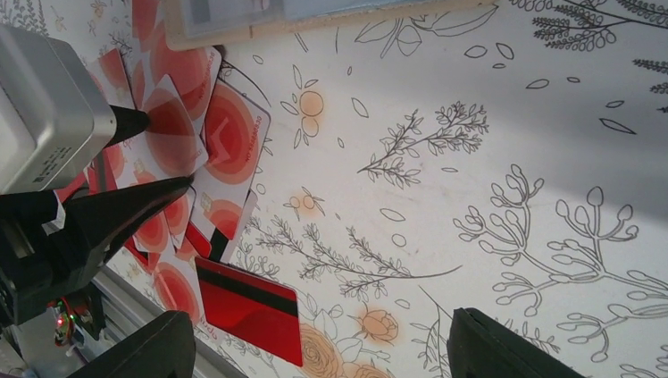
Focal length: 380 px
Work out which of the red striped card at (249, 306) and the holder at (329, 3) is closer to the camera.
The holder is closest.
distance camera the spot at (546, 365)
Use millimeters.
64 millimeters from the camera.
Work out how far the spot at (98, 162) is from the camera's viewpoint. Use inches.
Roughly 11.5 inches from the viewpoint.
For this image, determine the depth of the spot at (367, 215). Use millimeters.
Approximately 167 millimeters.
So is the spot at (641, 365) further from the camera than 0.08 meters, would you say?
yep
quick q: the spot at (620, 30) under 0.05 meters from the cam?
nope
